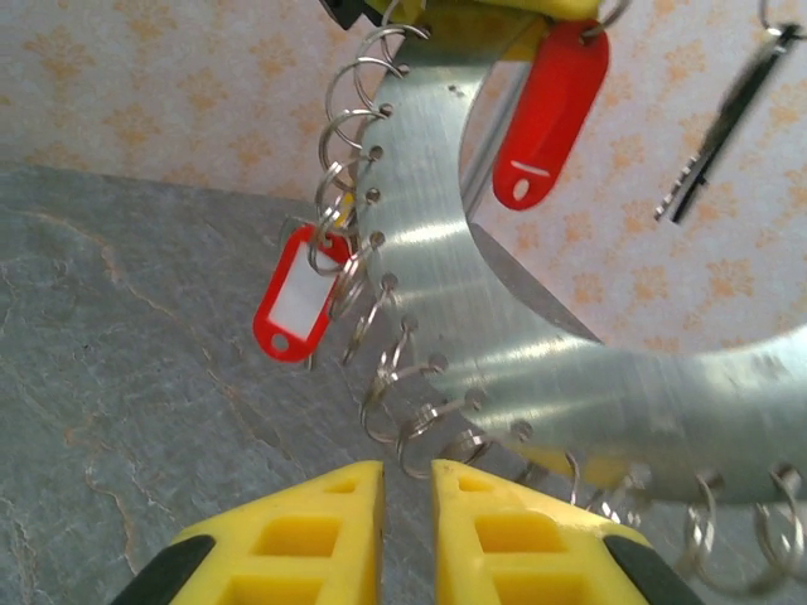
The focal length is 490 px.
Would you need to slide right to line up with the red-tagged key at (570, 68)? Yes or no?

Yes.

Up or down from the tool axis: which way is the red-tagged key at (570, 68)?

up

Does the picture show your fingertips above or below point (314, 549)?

Above.

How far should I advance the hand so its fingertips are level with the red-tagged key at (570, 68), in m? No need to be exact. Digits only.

0.06

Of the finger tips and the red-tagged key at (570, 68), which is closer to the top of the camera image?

The red-tagged key at (570, 68).

